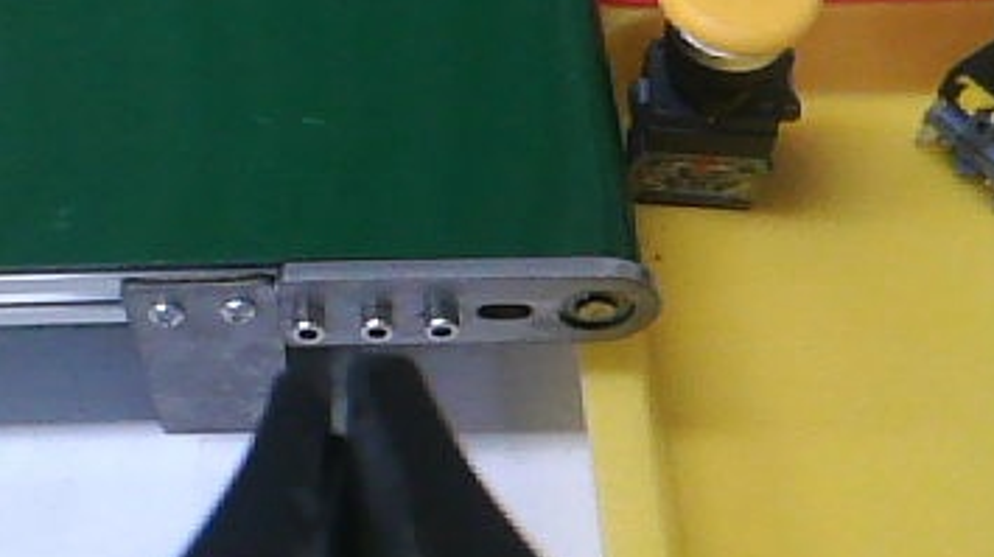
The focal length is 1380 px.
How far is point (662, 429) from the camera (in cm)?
33.9
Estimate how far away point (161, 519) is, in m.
0.33
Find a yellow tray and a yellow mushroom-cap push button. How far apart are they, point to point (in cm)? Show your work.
Yellow tray: at (917, 435), depth ≈ 33.5 cm
Yellow mushroom-cap push button: at (712, 99), depth ≈ 34.3 cm
Difference across the image ≈ 9.3 cm
Depth difference = 34.3 - 33.5 = 0.8 cm
Straight-line distance = √(difference across the image² + depth difference²) = √(9.3² + 0.8²) = 9.3 cm
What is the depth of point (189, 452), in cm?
34.2
